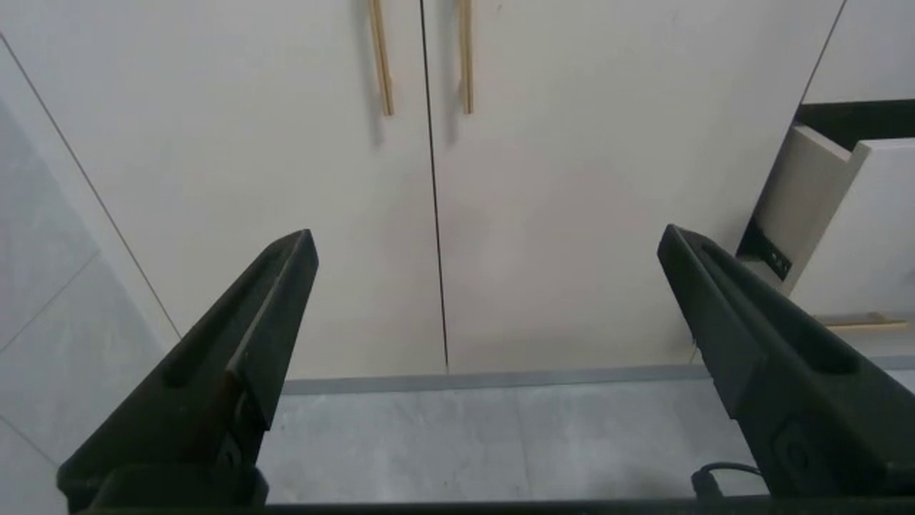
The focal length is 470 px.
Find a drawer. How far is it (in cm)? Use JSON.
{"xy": [831, 233], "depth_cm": 49.0}
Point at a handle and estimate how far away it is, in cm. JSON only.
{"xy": [386, 106], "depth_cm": 46.2}
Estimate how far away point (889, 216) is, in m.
0.475
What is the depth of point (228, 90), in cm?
47.1
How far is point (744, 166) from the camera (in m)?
0.539
